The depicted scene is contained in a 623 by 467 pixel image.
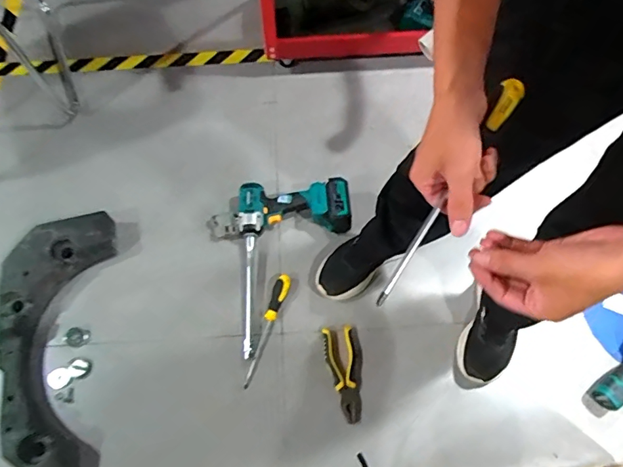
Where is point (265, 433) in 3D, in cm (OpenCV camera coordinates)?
(-9.0, 39.3, 90.0)

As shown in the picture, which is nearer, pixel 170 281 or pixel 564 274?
pixel 564 274

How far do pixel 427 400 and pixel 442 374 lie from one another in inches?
2.44

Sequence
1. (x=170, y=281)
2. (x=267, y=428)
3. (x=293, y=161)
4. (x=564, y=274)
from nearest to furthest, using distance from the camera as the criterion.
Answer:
1. (x=564, y=274)
2. (x=267, y=428)
3. (x=170, y=281)
4. (x=293, y=161)

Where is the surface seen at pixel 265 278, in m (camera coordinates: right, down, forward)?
(-0.104, 0.103, 1.047)

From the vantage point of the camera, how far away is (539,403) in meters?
0.92

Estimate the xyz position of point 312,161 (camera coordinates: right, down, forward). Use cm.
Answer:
(0.1, -18.2, 119.6)

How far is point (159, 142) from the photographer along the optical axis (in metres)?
1.18

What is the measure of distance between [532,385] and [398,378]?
0.27m

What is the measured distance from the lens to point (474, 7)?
1.250 feet

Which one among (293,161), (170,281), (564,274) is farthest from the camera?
(293,161)

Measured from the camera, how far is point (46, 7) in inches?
53.26

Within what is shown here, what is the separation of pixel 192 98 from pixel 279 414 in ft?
2.71

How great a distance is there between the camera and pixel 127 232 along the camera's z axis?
1072 mm

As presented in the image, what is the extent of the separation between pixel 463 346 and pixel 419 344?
91 mm

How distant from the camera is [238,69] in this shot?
1.27m

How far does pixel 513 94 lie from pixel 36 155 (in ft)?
3.80

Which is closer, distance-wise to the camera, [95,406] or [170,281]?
[95,406]

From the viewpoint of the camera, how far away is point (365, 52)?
1281 mm

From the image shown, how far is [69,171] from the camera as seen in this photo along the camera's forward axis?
1122 millimetres

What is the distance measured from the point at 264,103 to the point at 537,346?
0.86m

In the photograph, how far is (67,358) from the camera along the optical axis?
961mm

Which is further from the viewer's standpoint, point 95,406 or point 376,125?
point 376,125
